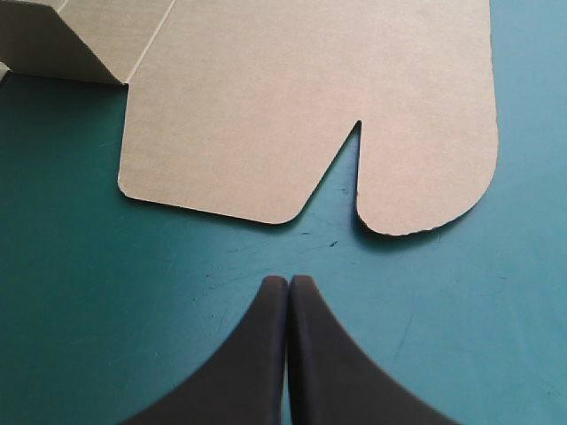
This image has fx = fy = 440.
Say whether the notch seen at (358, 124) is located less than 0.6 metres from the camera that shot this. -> yep
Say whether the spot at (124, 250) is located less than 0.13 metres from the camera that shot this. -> nope
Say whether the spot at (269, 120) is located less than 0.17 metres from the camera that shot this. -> nope
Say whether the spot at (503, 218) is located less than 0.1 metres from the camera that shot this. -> nope
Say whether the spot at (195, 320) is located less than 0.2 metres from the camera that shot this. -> nope
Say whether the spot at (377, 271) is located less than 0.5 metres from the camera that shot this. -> yep
